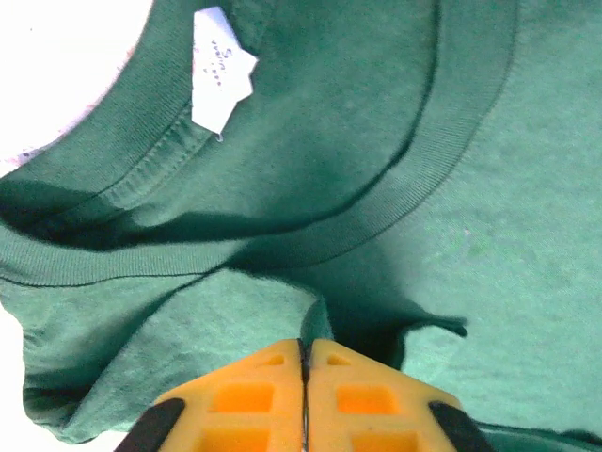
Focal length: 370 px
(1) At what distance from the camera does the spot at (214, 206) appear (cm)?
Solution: Approximately 14.4 centimeters
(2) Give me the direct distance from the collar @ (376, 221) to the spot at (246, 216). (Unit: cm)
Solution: Approximately 5.5 centimeters
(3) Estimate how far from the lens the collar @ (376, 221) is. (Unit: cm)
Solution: Approximately 15.7 centimeters
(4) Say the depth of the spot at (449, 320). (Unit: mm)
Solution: Approximately 210 millimeters
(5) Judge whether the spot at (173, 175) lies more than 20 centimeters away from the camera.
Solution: No
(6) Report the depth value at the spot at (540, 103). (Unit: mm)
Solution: Approximately 136 millimeters
